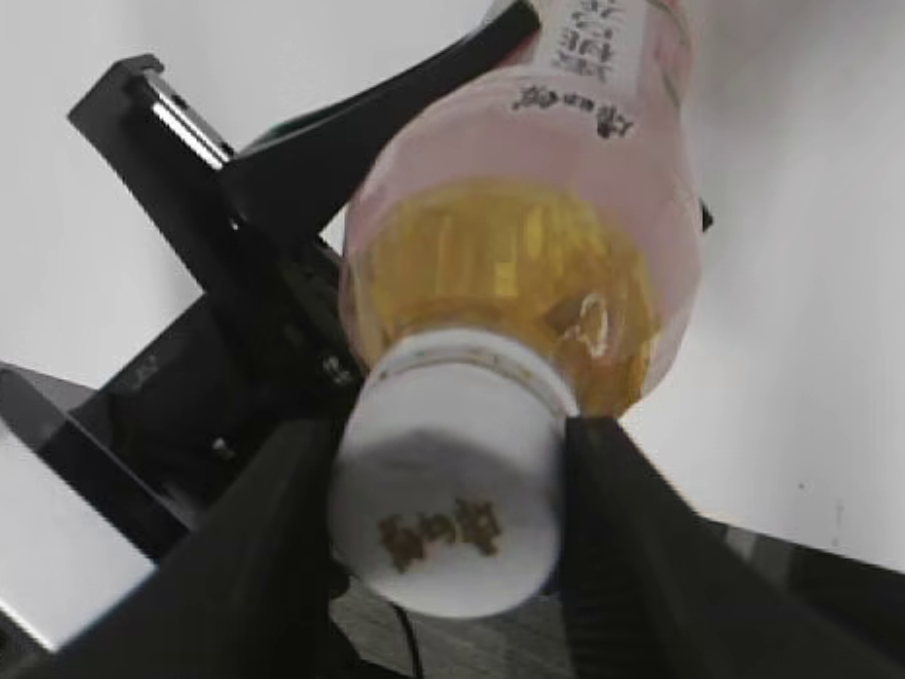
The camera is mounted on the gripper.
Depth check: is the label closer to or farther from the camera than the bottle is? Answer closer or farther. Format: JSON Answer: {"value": "farther"}
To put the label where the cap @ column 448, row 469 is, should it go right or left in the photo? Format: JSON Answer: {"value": "left"}
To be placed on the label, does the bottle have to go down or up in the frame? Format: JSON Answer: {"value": "up"}
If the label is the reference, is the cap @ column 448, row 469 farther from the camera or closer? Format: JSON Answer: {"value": "closer"}
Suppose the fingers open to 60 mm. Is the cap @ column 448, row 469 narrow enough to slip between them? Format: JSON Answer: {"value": true}
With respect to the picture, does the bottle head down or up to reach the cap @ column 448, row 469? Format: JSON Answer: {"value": "down"}
